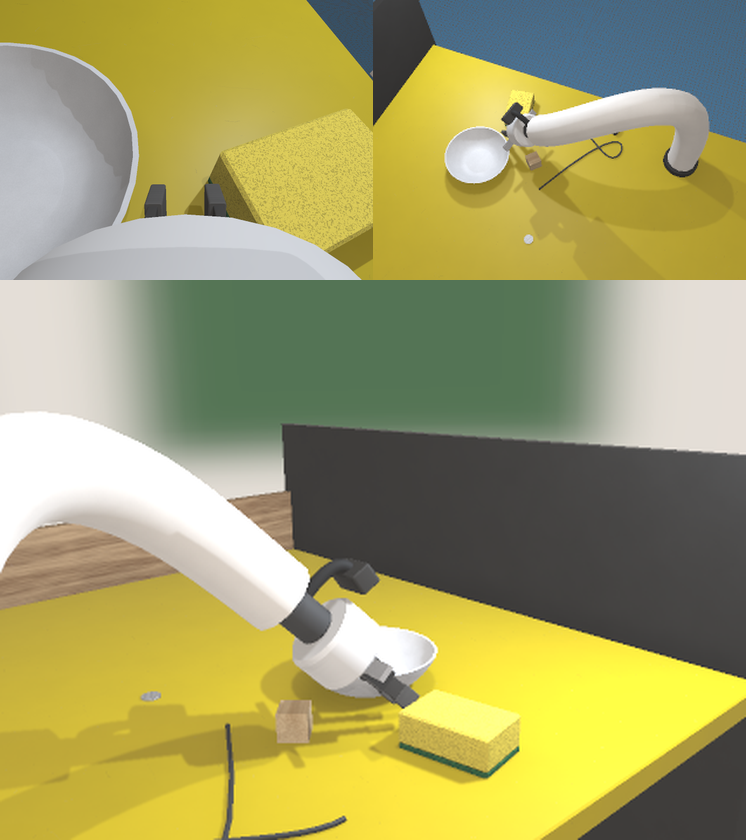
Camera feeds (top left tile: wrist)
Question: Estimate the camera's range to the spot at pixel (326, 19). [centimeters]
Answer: 197.4 cm

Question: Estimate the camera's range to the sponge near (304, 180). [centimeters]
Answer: 13.2 cm

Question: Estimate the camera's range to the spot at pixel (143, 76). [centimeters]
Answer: 21.6 cm

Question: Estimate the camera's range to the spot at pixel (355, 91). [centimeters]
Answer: 23.6 cm

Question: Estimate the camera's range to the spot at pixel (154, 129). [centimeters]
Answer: 18.8 cm

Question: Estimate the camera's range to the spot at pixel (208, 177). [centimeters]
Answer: 17.2 cm

